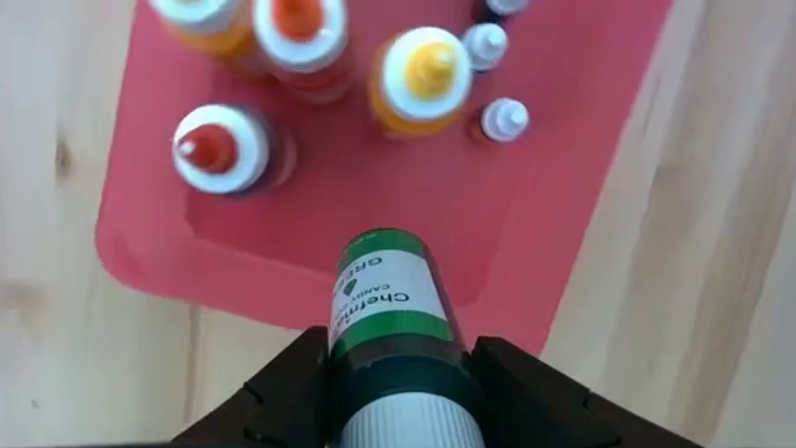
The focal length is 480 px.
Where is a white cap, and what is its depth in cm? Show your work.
Pixel: (504, 118)
Endpoints: (480, 120), (529, 120)
Span in pixels = 529 - 480 = 49 px
Real span ≈ 2.1 cm
Depth = focal length × real span / span in pixels = 480 × 2.1 / 49 = 20.6 cm
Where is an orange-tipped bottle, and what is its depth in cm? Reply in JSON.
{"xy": [303, 38], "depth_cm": 14.4}
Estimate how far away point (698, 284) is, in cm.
28.0
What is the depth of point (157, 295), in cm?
27.4
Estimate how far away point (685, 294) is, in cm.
28.1
